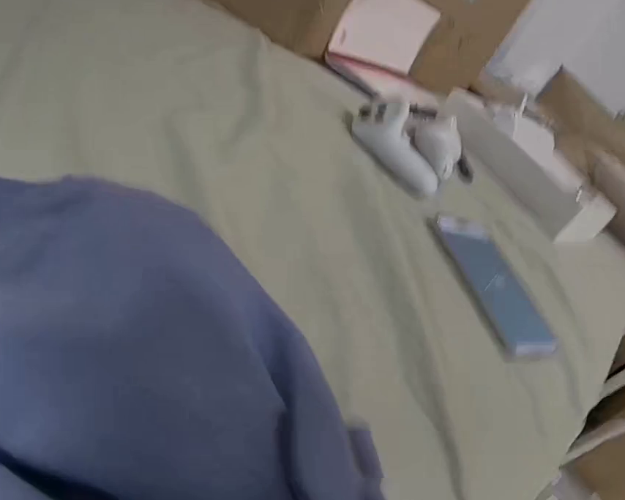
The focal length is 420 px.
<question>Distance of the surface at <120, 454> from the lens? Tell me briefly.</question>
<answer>The surface at <120, 454> is at a depth of 12 cm.</answer>
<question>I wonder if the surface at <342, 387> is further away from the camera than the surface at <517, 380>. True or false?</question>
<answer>false</answer>
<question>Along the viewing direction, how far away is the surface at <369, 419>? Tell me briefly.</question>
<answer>The surface at <369, 419> has a depth from the camera of 18 cm.</answer>
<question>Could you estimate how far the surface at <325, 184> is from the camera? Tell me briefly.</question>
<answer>The surface at <325, 184> has a depth from the camera of 33 cm.</answer>
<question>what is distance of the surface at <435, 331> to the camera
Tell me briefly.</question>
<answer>The camera is separated from the surface at <435, 331> by 25 cm.</answer>
